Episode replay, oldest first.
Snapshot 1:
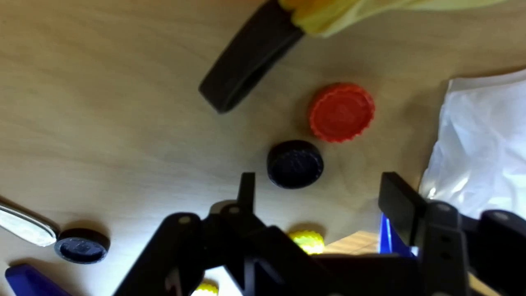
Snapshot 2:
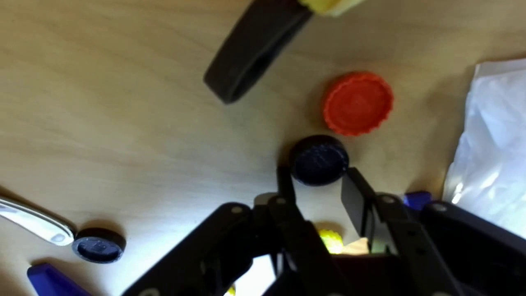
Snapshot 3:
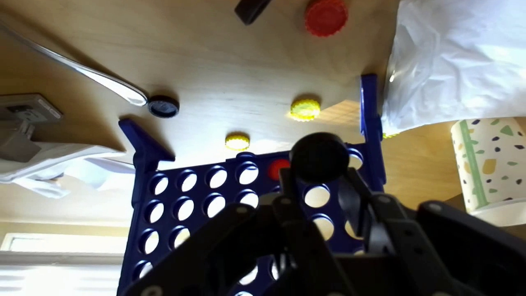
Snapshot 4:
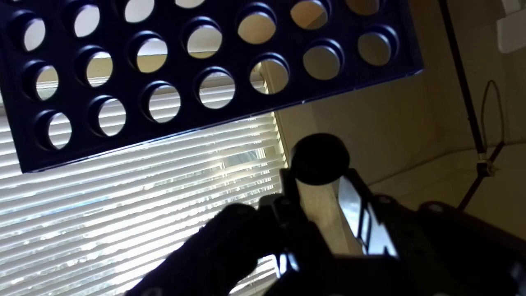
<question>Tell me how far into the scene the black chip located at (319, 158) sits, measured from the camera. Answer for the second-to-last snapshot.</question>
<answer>The black chip located at (319, 158) sits about 17.0 centimeters away.</answer>
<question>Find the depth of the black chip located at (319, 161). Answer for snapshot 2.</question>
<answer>It's about 15.7 centimeters away.</answer>
